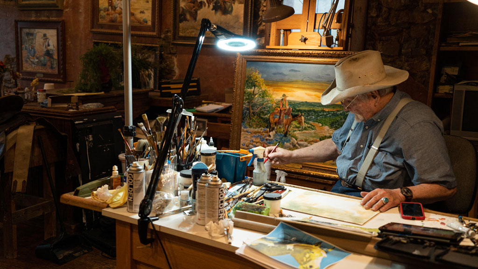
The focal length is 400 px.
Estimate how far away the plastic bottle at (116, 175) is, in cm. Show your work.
Edges: (115, 165), (115, 189)
True size: about 12.7 cm
Size in the image = 189 - 165 = 24 px
Distance from the camera = focal length * true size / size in the image = 400 * 12.7 / 24 = 211.7 cm
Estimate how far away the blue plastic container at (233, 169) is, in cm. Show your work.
Edges: (216, 166), (246, 166)
True size: about 17.0 cm
Size in the image = 246 - 216 = 30 px
Distance from the camera = focal length * true size / size in the image = 400 * 17.0 / 30 = 226.7 cm
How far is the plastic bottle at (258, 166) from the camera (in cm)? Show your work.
Edges: (255, 147), (259, 186)
True size: about 21.1 cm
Size in the image = sqrt((259 - 255)^2 + (186 - 147)^2) = 39 px
Distance from the camera = focal length * true size / size in the image = 400 * 21.1 / 39 = 216.4 cm
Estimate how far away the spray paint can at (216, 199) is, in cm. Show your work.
Edges: (215, 175), (215, 222)
True size: about 19.3 cm
Size in the image = 222 - 175 = 47 px
Distance from the camera = focal length * true size / size in the image = 400 * 19.3 / 47 = 164.3 cm
